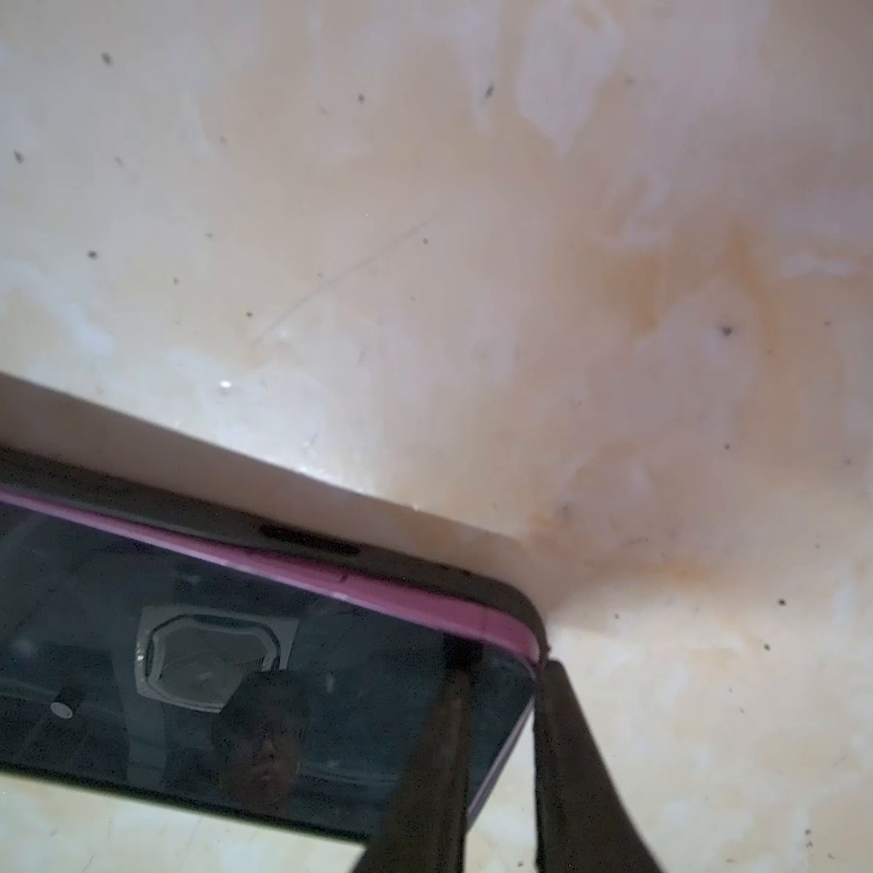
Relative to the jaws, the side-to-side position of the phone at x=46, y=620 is 8 centimetres left.
